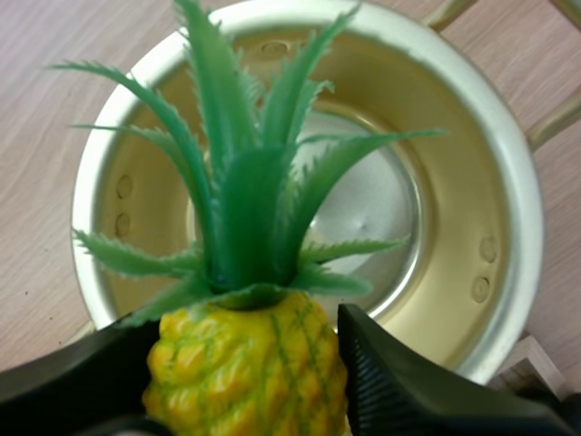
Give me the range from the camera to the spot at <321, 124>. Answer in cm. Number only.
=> 18.5
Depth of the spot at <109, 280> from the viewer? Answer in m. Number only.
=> 0.134
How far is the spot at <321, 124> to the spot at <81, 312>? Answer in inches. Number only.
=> 7.2
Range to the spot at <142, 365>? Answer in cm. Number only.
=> 9.7
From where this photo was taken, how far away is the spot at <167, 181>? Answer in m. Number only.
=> 0.169
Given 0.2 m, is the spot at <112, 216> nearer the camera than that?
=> yes
